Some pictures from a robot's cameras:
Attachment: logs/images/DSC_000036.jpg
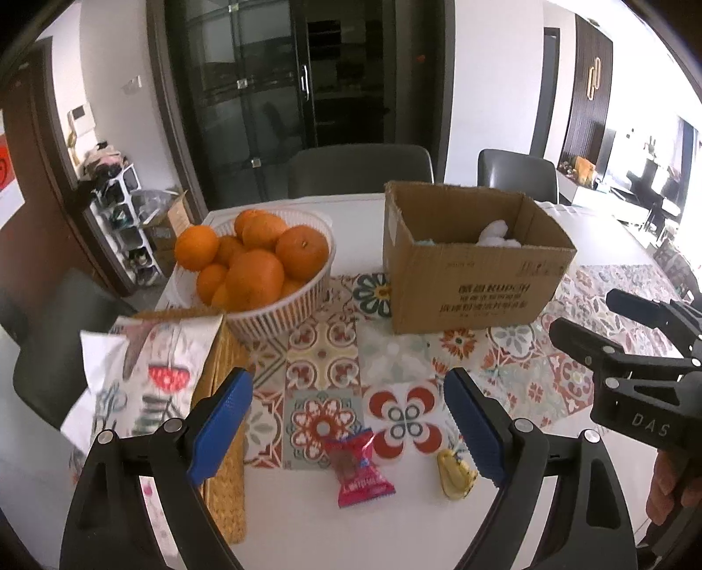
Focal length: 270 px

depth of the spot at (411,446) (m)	0.257
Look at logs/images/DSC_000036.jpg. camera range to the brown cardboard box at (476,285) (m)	0.281
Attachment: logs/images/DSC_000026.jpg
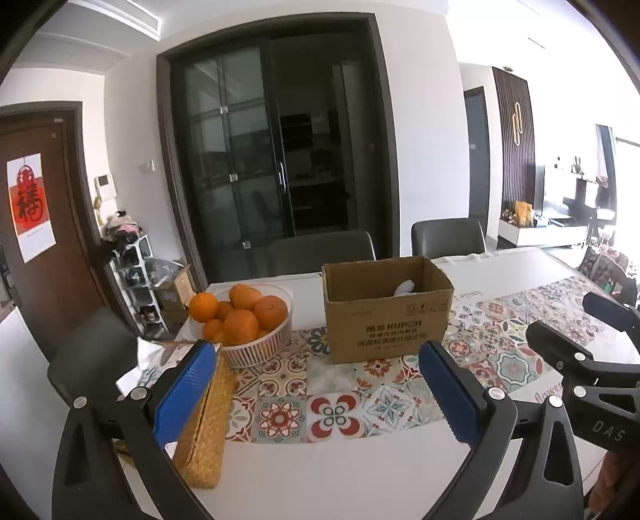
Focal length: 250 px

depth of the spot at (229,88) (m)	1.245
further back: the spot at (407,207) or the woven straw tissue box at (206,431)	spot at (407,207)
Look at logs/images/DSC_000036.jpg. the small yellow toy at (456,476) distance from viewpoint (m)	0.212
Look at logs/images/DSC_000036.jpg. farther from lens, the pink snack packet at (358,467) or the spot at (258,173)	spot at (258,173)
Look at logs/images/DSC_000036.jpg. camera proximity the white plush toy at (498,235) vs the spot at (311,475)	spot at (311,475)
